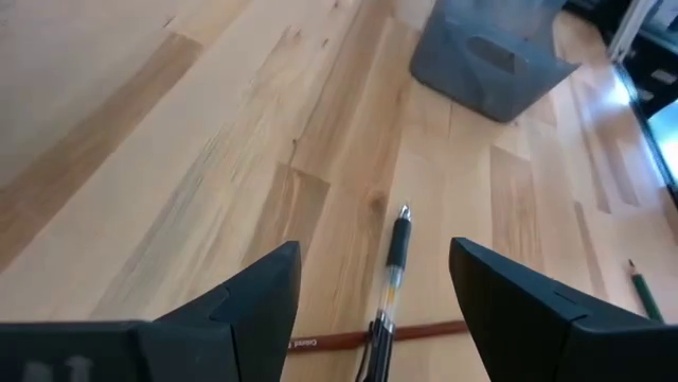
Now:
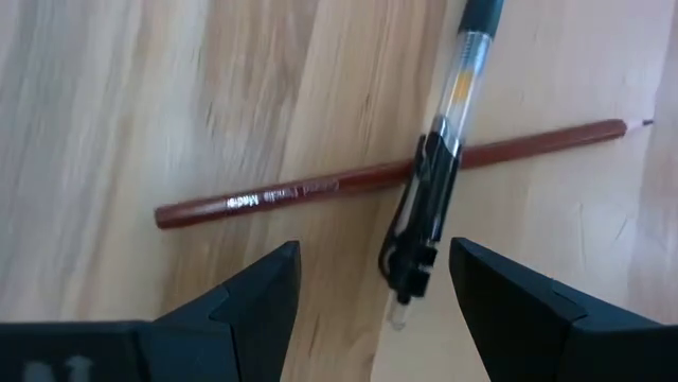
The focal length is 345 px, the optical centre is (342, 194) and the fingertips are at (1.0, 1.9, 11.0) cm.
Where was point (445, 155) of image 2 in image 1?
[385, 333]
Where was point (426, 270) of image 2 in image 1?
out of view
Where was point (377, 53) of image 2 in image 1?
[341, 271]
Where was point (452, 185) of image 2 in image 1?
[391, 351]
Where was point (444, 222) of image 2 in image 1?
[388, 374]
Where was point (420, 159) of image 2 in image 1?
[371, 334]
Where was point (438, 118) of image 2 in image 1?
[379, 311]
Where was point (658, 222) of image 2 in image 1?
out of view
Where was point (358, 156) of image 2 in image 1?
[328, 327]
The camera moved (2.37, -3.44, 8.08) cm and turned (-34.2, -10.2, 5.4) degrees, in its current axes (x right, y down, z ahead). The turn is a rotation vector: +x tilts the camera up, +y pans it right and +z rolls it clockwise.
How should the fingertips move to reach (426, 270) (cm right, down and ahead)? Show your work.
Match in image 1: out of view, so can't triangulate
Depth: about 10.8 cm
Right of the camera = (x - centre x) * depth / focal length = (426 - 342) * 10.8 / 345 = 2.6 cm
Down from the camera = (y - centre y) * depth / focal length = (270 - 194) * 10.8 / 345 = 2.4 cm
Offset = (right, down, depth) - fingertips = (2.6, 2.4, 10.8) - (1.0, 1.9, 11.0) = (1.6, 0.5, -0.2) cm
Between the fingers? yes
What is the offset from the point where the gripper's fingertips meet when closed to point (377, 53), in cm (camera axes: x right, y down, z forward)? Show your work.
Match in image 1: (341, 271)
Lens distortion: small
With the camera's turn undone = (341, 271) rotated by (34.2, 10.2, -5.4) degrees = (404, 53)
Parallax in x = 404 - 377 = 27 px
Pixels from centre = 404 - 342 = 62 px
Depth = (focal length * move right - pixels from centre * move ahead) / parallax = (345 * 2.37 - 62 * 8.08) / 27 = (817.65 - 500.96) / 27 = 316.69 / 27 = 11.7 cm
Right of the camera = (x - centre x) * depth / focal length = (377 - 342) * 11.7 / 345 = 1.2 cm
Down from the camera = (y - centre y) * depth / focal length = (53 - 194) * 11.7 / 345 = -4.8 cm
Offset = (right, down, depth) - fingertips = (1.2, -4.8, 11.7) - (1.0, 1.9, 11.0) = (0.2, -6.7, 0.7) cm
Between the fingers? no
